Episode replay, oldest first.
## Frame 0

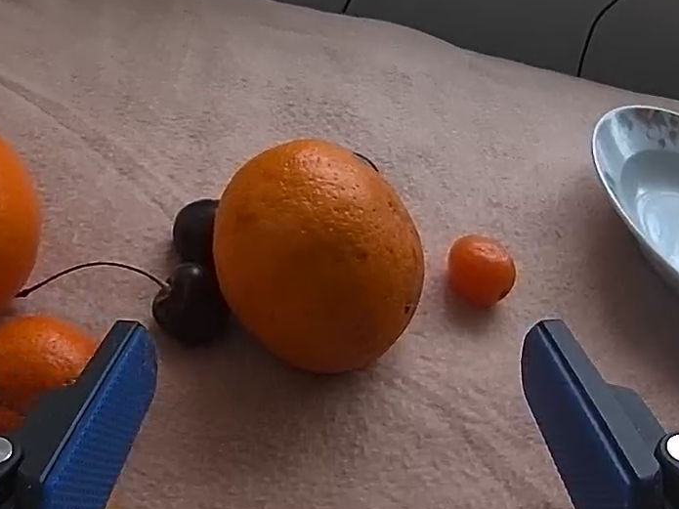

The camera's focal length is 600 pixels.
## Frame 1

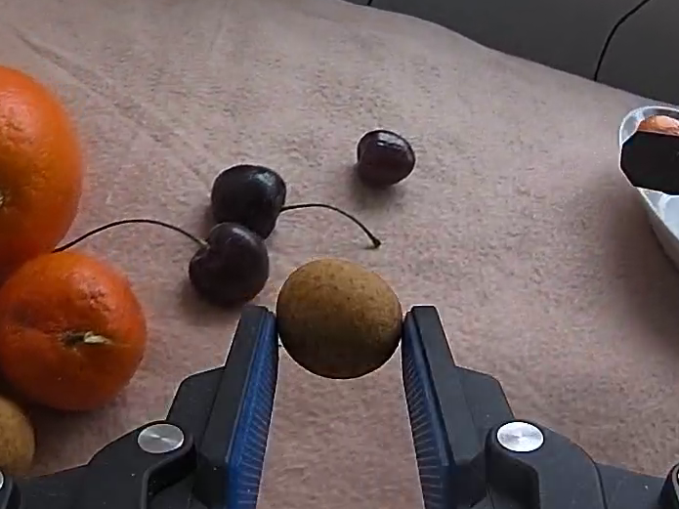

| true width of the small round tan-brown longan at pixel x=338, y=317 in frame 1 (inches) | 1 |
